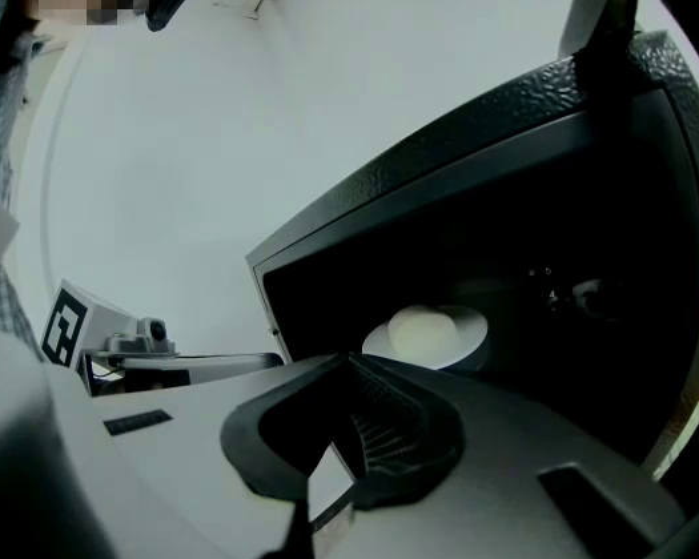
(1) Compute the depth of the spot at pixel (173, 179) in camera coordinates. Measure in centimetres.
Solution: 40.6cm
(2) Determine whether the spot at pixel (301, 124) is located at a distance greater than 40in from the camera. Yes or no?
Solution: no
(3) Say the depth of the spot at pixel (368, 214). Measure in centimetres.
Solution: 9.2cm
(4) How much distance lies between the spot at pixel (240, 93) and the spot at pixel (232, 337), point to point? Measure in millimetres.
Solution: 872mm
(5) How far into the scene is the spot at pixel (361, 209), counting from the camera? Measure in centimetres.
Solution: 9.3cm
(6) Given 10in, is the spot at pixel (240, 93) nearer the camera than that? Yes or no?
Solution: no
